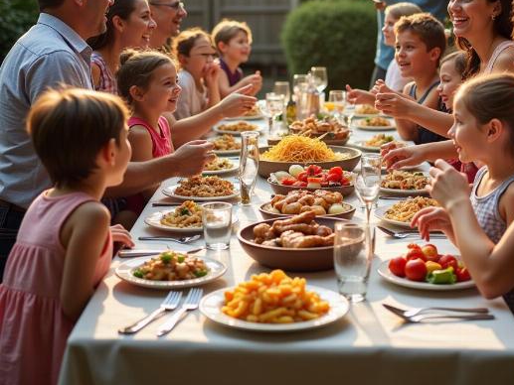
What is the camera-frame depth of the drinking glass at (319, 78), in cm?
556.2
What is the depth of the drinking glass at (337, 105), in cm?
515.6
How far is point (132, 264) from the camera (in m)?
2.197
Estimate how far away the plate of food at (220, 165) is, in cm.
367.0
